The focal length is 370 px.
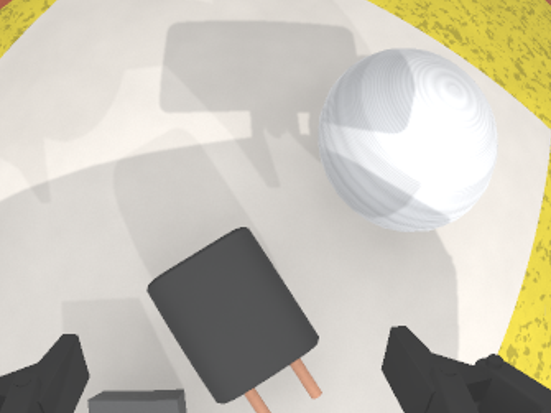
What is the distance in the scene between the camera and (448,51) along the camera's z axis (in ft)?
0.633

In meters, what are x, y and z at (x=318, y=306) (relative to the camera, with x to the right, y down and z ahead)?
(0.017, 0.039, 0.139)

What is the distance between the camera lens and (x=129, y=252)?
136 mm

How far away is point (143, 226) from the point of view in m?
0.140

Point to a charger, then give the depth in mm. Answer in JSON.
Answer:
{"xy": [236, 320], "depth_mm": 109}

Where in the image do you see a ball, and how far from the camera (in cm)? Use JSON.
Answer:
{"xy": [408, 140], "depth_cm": 9.7}

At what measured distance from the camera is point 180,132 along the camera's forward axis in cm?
15.4

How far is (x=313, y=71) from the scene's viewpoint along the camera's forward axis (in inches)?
6.80

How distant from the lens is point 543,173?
0.583ft

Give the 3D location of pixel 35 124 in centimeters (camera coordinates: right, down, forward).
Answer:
(-11.4, -4.3, 14.8)

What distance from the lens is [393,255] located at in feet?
0.491

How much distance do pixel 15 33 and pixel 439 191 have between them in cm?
23.3

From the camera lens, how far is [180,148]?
0.152 metres
